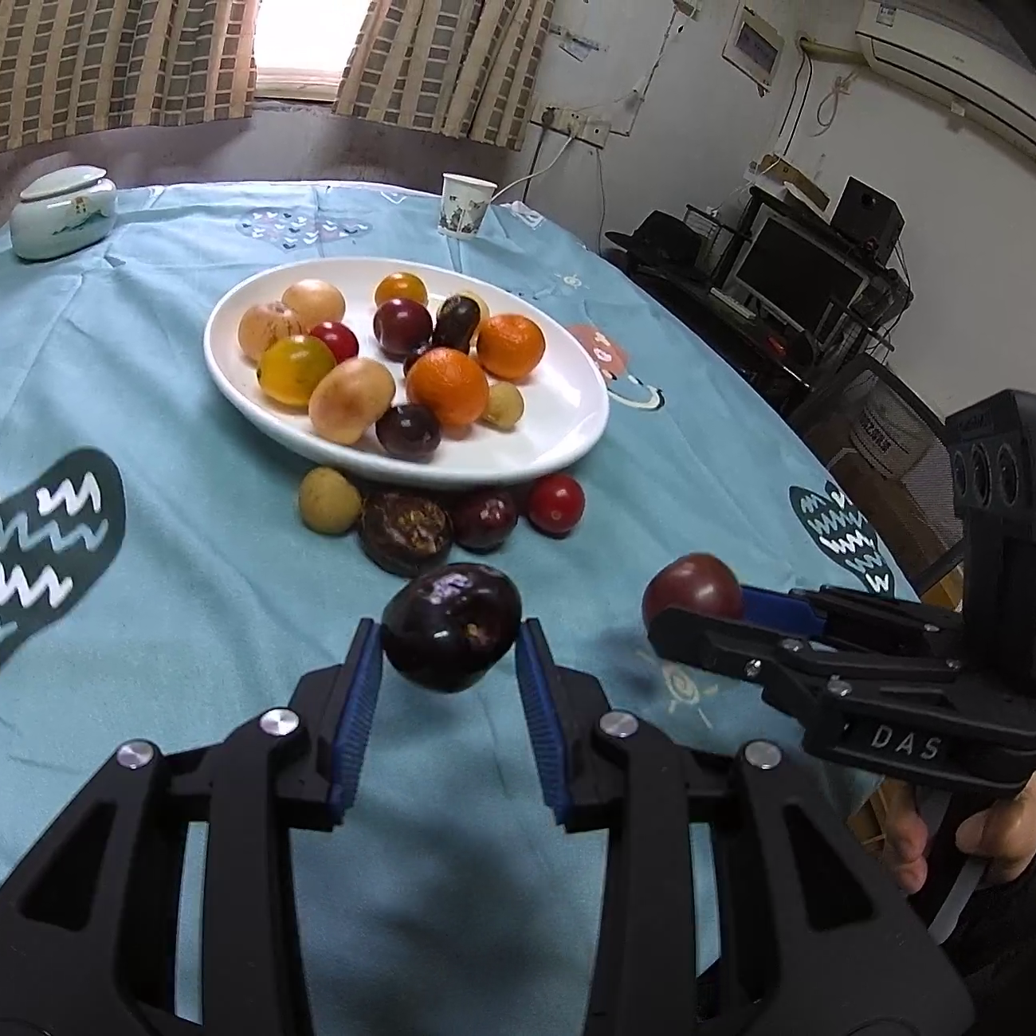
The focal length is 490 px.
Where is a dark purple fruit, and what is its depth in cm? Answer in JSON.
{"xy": [450, 626], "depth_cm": 10.8}
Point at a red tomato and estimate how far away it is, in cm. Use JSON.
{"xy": [555, 504], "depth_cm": 23.5}
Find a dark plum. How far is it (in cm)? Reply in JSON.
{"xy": [484, 519], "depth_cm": 21.4}
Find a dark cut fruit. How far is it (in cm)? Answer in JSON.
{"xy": [408, 531], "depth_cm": 20.3}
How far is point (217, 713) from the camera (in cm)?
14.6
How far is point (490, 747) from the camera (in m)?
0.162
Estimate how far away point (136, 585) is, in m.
0.168
